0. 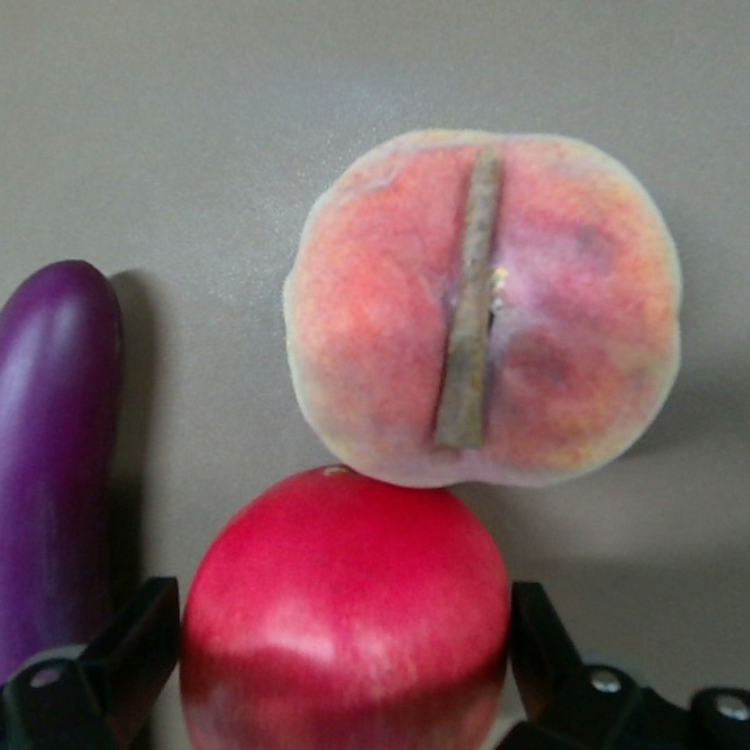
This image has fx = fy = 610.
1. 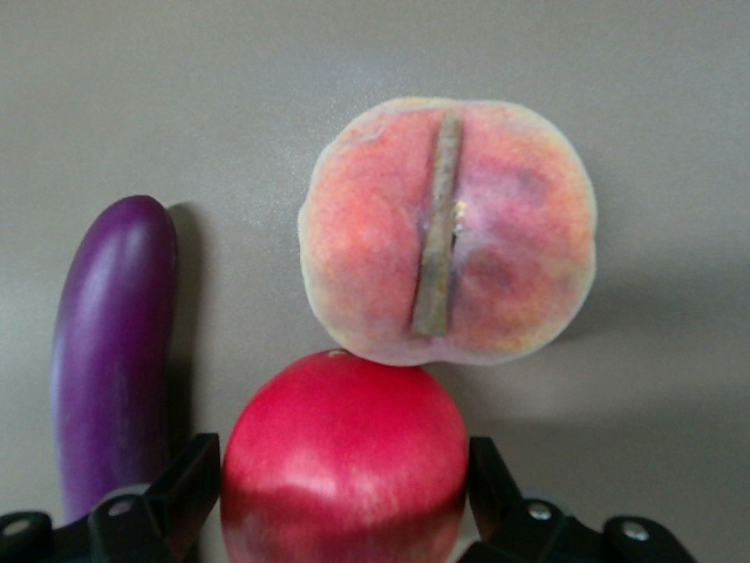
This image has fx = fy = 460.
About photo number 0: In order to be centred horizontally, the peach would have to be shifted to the left.
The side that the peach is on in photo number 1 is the right.
